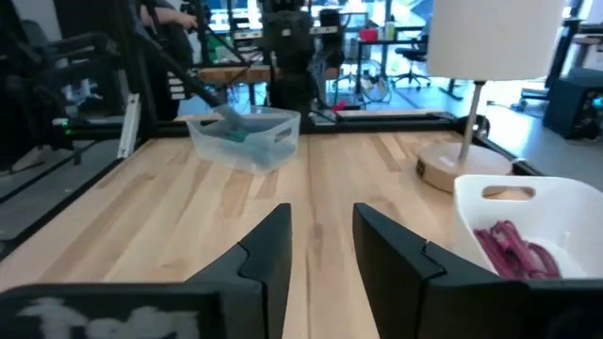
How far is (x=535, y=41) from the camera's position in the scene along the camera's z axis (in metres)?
0.37

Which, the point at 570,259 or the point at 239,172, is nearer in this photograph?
the point at 570,259

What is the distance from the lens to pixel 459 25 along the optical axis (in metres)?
0.40

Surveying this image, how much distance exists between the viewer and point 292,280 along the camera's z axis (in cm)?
32.8

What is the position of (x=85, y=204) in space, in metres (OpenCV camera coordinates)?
(-0.330, 0.056, 0.472)

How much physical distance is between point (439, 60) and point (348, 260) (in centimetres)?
30.5

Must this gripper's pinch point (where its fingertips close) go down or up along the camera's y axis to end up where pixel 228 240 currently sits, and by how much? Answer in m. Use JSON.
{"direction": "down", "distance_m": 0.072}

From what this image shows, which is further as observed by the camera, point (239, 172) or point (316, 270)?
point (239, 172)

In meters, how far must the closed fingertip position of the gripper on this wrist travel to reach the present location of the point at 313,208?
0.34

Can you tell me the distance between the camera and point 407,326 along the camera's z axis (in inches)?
2.82

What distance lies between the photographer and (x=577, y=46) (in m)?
3.11

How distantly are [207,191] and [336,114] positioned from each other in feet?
1.25

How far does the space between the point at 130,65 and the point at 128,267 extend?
0.49 metres

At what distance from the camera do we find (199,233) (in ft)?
1.32

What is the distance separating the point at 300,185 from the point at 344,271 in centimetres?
19.7

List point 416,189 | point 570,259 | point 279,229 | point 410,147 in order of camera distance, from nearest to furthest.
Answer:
point 279,229 < point 570,259 < point 416,189 < point 410,147

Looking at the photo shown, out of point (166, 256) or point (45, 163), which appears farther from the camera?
point (45, 163)

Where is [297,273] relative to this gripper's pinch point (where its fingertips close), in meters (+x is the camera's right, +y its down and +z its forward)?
(-0.012, 0.096, 0.227)

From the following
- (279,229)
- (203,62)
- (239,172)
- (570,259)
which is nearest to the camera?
(279,229)

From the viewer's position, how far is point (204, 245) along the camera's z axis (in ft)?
1.25

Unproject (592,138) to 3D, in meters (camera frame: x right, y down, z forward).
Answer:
(2.692, -0.275, 2.795)

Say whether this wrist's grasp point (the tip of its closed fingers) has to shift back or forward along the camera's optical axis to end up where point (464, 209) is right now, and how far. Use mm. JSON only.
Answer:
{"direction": "forward", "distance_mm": 253}

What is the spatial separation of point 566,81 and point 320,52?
3.42m

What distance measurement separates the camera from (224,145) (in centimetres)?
55.6

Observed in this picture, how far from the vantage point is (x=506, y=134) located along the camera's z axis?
296.8cm

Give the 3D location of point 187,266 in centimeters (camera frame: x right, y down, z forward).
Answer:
(-12.6, 11.2, 34.9)
